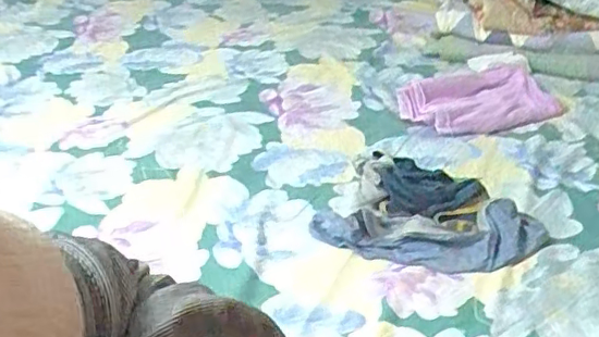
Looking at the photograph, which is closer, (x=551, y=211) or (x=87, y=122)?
(x=551, y=211)

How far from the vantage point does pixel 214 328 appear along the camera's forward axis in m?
0.23

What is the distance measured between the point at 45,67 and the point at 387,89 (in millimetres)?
877

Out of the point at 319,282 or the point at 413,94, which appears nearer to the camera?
the point at 319,282

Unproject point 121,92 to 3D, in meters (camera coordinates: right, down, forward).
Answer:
(-0.443, -0.188, 1.556)

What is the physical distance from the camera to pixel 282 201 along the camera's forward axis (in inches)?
45.53

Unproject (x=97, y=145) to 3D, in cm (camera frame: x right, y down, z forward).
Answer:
(-42.5, -4.9, 131.5)

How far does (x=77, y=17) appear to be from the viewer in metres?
1.98

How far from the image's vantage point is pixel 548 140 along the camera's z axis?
4.313ft

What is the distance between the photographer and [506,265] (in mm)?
998

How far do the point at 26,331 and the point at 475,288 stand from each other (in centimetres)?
85.2

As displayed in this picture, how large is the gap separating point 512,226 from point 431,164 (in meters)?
0.25

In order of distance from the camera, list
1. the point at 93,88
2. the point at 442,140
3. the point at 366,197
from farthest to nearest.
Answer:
1. the point at 93,88
2. the point at 442,140
3. the point at 366,197

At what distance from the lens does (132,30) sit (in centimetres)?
186.4

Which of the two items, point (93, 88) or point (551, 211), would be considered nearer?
point (551, 211)

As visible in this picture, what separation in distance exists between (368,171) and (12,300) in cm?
98.1

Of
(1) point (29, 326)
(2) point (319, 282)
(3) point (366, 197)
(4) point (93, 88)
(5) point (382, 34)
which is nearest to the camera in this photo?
(1) point (29, 326)

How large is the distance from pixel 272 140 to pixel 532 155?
20.92 inches

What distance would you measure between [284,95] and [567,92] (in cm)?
68.6

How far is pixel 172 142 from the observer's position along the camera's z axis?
51.70 inches

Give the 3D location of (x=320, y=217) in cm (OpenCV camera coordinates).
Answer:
(3.5, 8.1, 102.8)

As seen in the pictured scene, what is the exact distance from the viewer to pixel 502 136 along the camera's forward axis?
1319 millimetres

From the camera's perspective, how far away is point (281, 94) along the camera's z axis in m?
1.51
